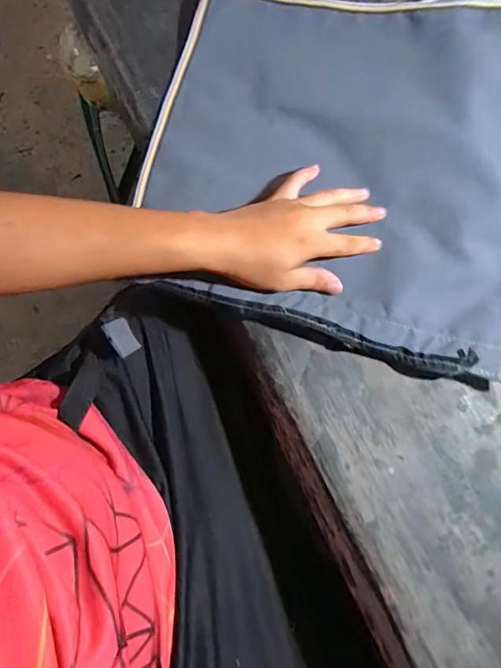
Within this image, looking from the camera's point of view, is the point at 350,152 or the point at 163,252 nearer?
the point at 163,252

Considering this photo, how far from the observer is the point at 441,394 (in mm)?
427

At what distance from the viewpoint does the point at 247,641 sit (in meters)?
0.45

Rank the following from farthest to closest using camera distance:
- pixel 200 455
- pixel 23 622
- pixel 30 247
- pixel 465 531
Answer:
pixel 200 455 → pixel 465 531 → pixel 30 247 → pixel 23 622

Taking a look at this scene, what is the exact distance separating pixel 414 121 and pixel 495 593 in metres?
0.40

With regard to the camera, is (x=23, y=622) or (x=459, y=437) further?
(x=459, y=437)

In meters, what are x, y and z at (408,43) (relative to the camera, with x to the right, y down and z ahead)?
(0.161, -0.300, 0.439)

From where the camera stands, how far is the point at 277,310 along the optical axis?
41.2 cm

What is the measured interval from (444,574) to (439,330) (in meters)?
0.19

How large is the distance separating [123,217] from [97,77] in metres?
0.51

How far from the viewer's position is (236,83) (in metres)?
0.46

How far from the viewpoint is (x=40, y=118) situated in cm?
133.3

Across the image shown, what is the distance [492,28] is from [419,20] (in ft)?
0.23

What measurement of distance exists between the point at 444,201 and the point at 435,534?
28.1cm

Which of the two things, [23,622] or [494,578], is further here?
[494,578]

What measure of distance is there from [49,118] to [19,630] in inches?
57.26

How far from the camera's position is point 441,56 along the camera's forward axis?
1.402 feet

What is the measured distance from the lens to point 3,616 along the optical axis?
25.2 cm

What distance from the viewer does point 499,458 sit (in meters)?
0.42

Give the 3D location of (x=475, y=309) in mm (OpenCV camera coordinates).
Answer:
(194, -28, 419)

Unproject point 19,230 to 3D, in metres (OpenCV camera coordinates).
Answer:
(-0.170, -0.079, 0.321)

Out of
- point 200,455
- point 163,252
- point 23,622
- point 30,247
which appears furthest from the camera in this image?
point 200,455

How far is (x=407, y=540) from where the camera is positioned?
403 mm
